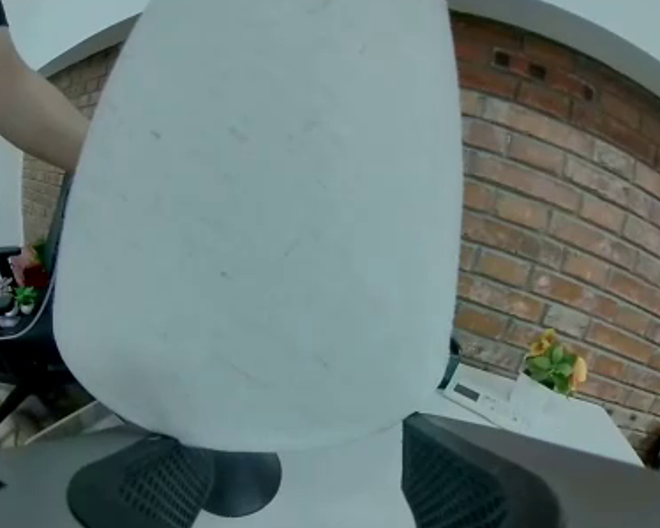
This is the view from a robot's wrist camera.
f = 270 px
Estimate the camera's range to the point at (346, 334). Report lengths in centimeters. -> Close to 5.6 cm.
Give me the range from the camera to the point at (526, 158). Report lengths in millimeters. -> Roughly 450 mm from the viewpoint.
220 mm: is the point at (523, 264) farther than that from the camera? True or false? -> true
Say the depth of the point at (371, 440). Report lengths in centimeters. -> I'd estimate 29.2 cm.
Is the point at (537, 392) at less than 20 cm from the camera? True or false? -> false
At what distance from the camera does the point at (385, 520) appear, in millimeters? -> Somewhere near 193 mm.
